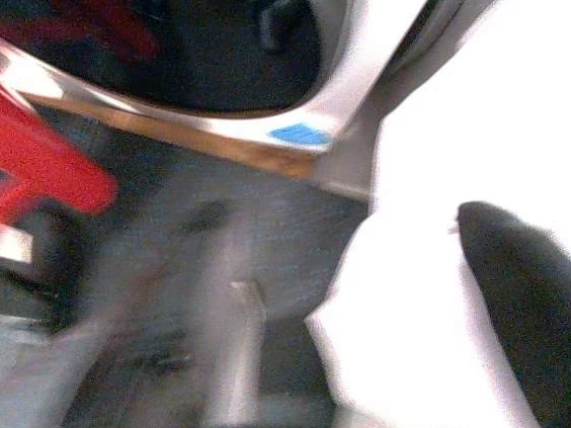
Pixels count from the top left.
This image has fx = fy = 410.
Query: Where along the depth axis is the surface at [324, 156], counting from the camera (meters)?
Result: 0.811 m
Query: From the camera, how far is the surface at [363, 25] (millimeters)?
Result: 347 mm
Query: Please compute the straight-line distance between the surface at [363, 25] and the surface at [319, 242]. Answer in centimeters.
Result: 35.9 cm
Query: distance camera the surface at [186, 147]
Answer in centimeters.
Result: 70.9 cm
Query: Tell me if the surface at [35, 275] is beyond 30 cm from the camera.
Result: yes
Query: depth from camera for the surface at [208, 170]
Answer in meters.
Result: 0.649 m
